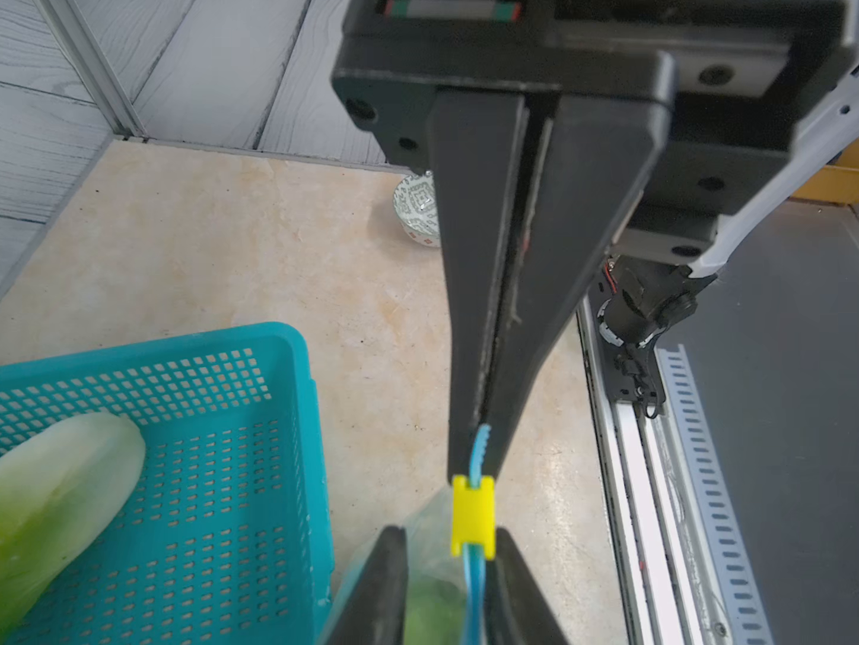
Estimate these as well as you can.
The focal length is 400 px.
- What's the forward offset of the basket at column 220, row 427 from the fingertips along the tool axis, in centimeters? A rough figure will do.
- 24 centimeters
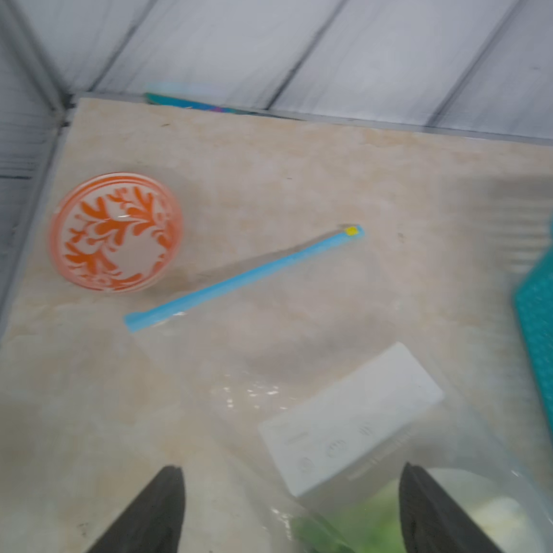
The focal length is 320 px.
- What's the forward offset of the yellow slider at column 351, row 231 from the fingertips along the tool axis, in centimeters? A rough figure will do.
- 30 centimeters
